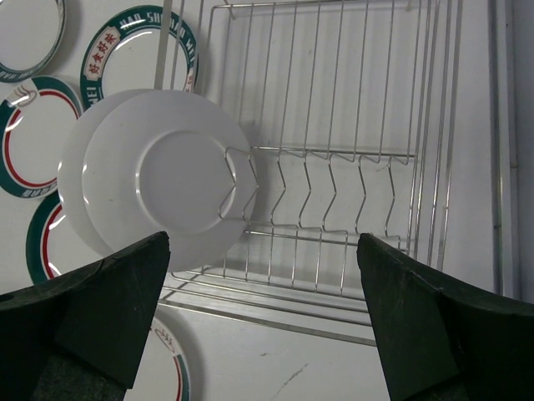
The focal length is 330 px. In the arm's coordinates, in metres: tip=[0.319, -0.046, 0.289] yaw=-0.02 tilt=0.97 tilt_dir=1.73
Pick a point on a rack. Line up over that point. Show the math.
Rack: at (338, 88)
Spot straight below the gripper: (325, 228)
Gap right in the picture ≈ 0.017 m
Gap up in the picture ≈ 0.176 m
Picture right, in the arm's axes = (cos(yaw), sin(yaw)) = (cos(-0.02), sin(-0.02)) = (1.000, -0.020)
Picture up, in the arm's axes = (-sin(yaw), cos(yaw)) = (0.020, 1.000)
Move = gap right · picture right + gap up · picture up = 0.017 · (1.000, -0.020) + 0.176 · (0.020, 1.000) = (0.021, 0.176) m
Target = tip + move = (0.319, -0.046) + (0.021, 0.176) = (0.340, 0.130) m
Distance to move = √(0.021² + 0.176²) = 0.177 m
Already lined up (within 0.02 m)? 0.177 ≥ 0.02, so no
